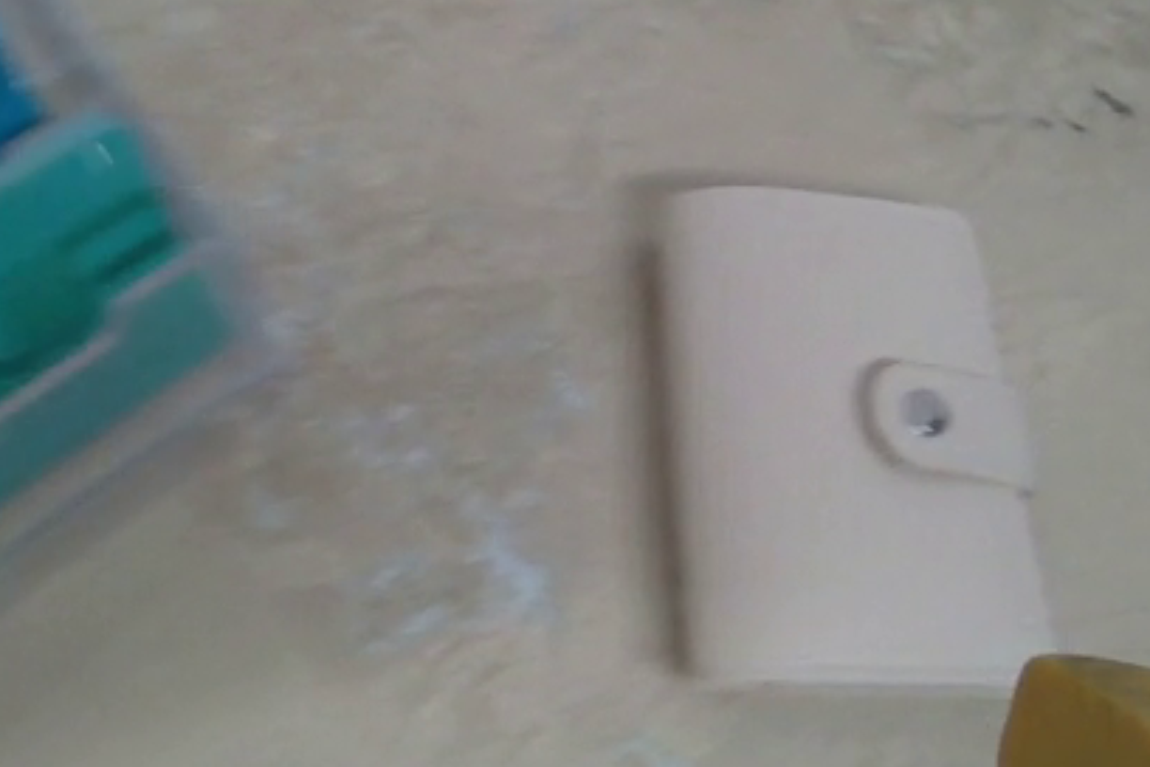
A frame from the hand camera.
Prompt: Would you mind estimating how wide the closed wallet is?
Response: 7.7cm

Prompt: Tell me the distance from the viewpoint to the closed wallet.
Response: 22.9cm

